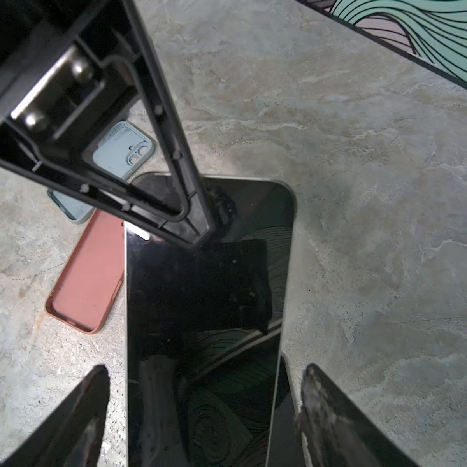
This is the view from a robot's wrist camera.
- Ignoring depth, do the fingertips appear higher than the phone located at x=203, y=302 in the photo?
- no
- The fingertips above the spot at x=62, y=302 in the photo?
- no
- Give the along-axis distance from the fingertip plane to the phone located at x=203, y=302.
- 24 millimeters
